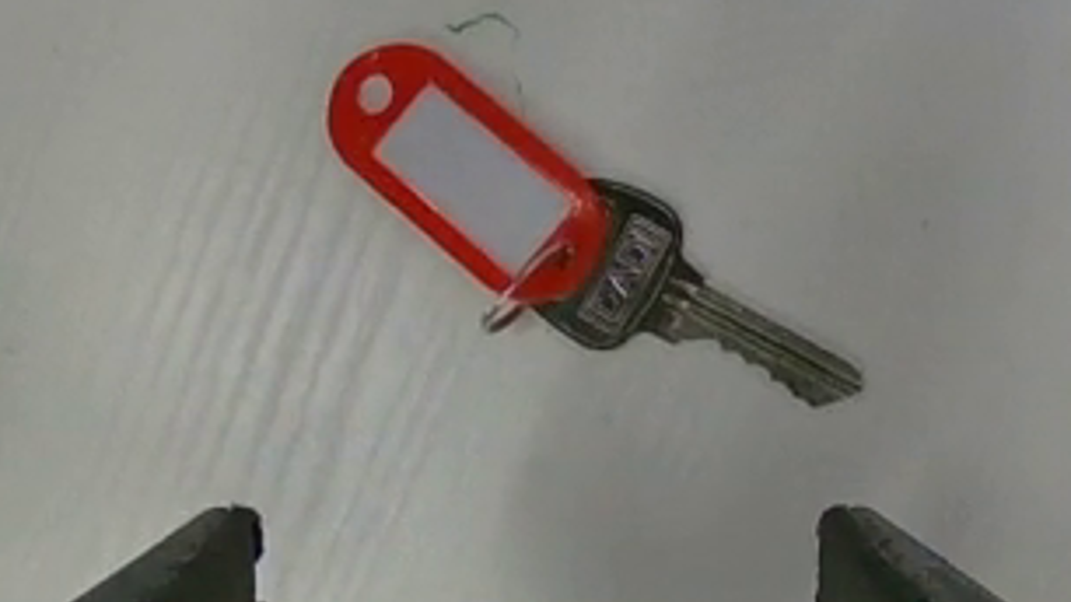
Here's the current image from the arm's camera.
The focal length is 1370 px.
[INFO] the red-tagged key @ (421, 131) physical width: 2 centimetres
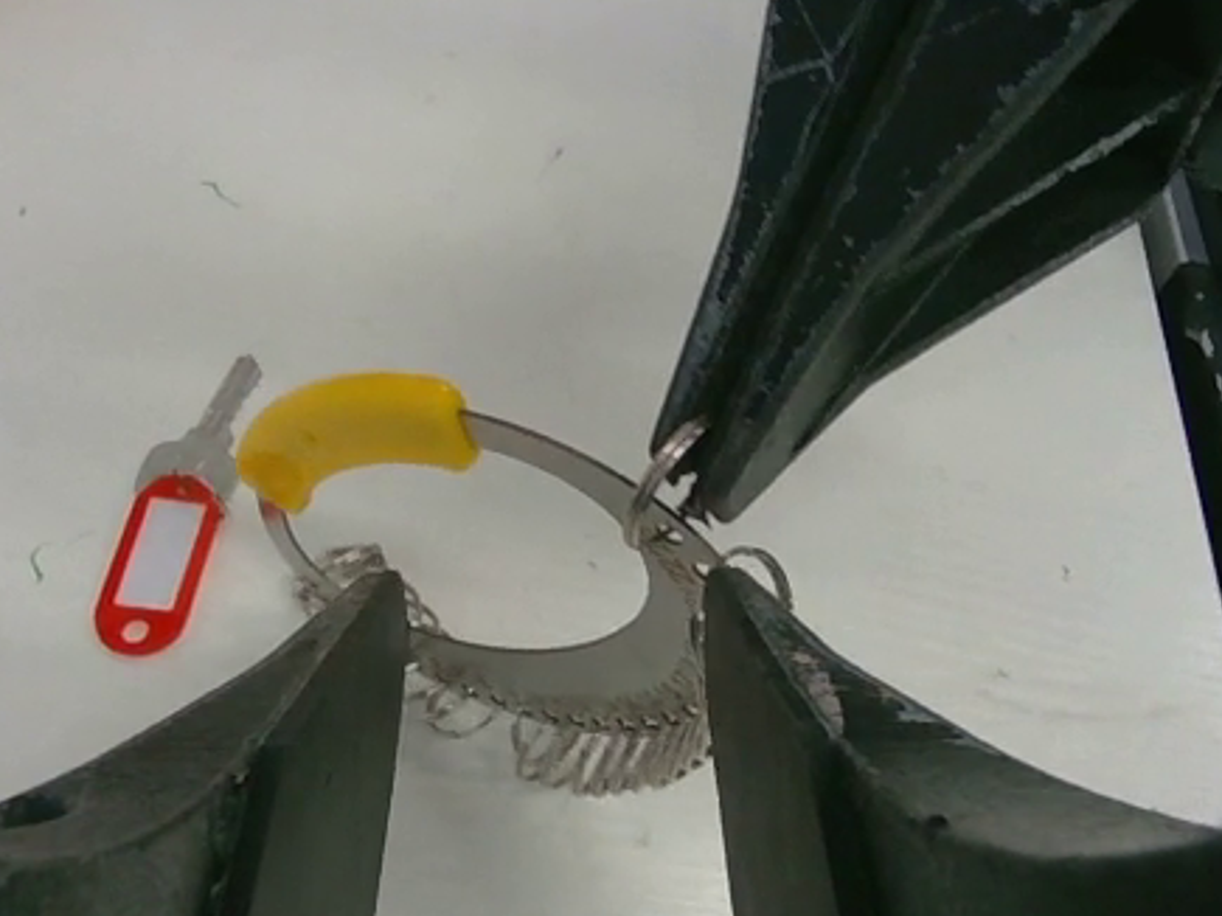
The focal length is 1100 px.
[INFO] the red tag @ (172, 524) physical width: 2 centimetres
